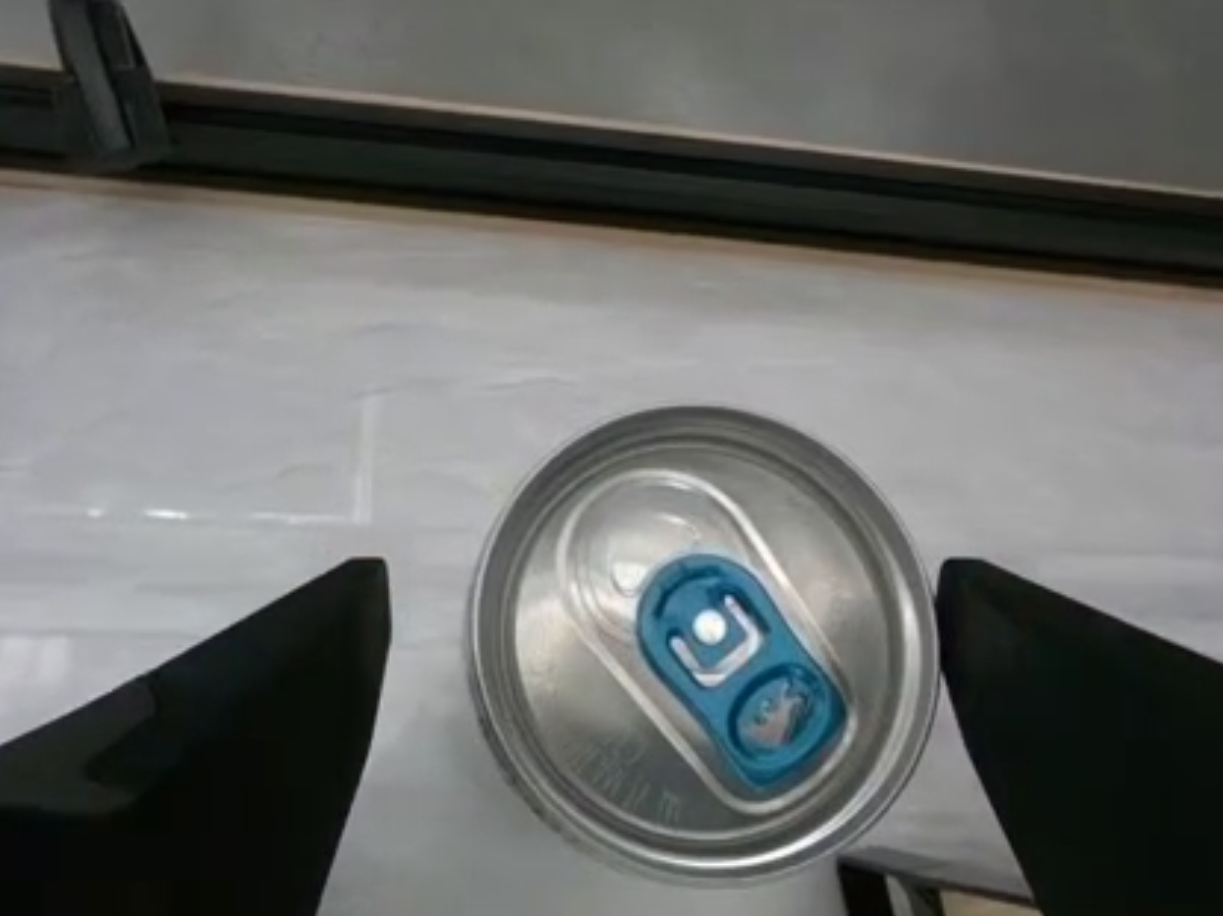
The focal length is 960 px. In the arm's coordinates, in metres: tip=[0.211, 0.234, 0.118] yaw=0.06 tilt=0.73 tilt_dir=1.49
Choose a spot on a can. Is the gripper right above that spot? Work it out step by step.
Can: pixel (708, 646)
Spot straight below the gripper: (656, 596)
Error right in the picture ≈ 0.004 m
Error up in the picture ≈ -0.006 m
Picture right, in the arm's axes = (cos(yaw), sin(yaw)) = (cos(0.06), sin(0.06)) = (0.998, 0.060)
Picture up, in the arm's axes = (-sin(yaw), cos(yaw)) = (-0.060, 0.998)
Move = error right × picture right + error up × picture up = 0.004 × (0.998, 0.060) + (-0.006) × (-0.060, 0.998) = (0.004, -0.006) m
New position = tip + move = (0.211, 0.234) + (0.004, -0.006) = (0.215, 0.228) m
Length of the move = √(0.004² + (-0.006)²) = 0.007 m
Lined up (within 0.02 m)? 0.007 < 0.02, so yes
